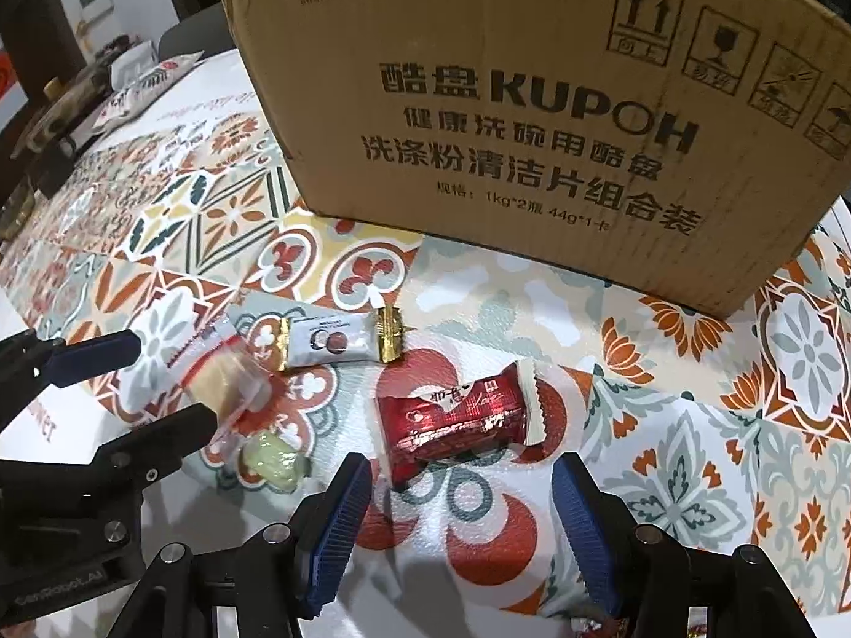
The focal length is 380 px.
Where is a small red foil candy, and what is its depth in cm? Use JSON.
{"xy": [498, 410], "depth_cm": 12.6}
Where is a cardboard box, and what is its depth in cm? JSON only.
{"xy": [645, 113], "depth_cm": 8.3}
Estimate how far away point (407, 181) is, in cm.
14.7
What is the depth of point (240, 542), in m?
0.124
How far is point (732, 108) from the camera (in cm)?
6.8
